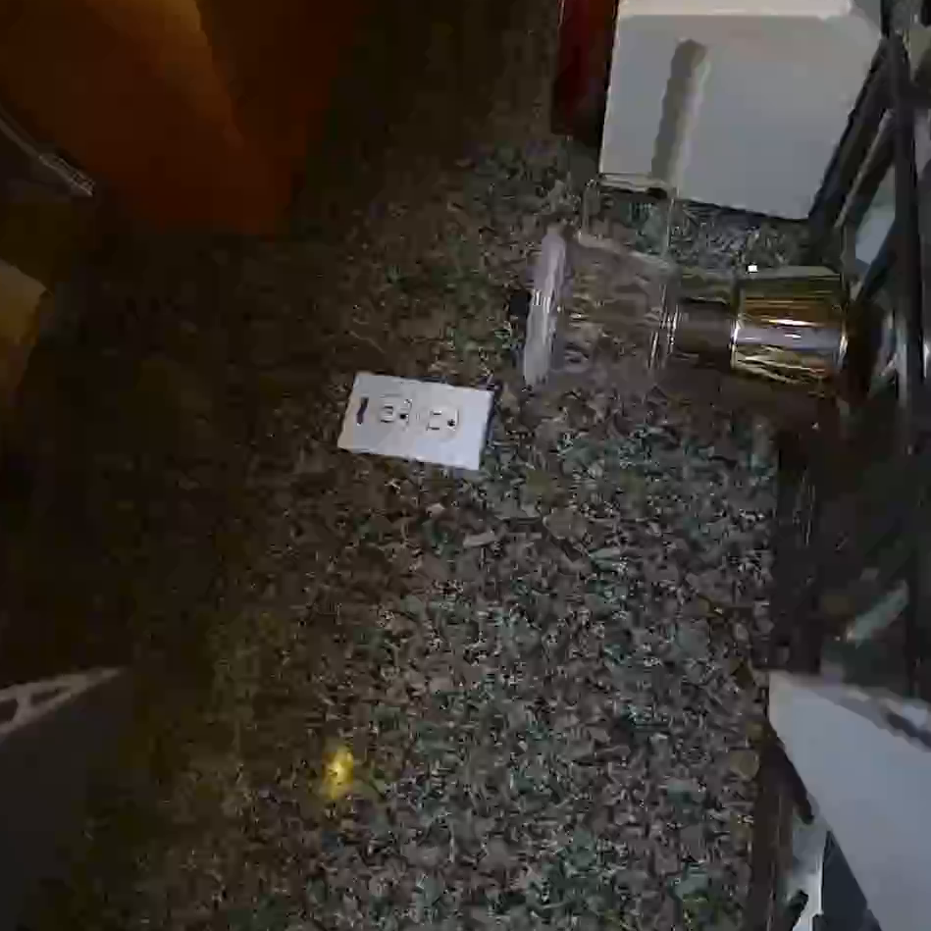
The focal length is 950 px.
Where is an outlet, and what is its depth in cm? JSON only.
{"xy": [397, 414], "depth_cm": 75.9}
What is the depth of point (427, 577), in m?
0.700
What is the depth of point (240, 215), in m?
0.824
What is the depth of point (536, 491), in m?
0.724
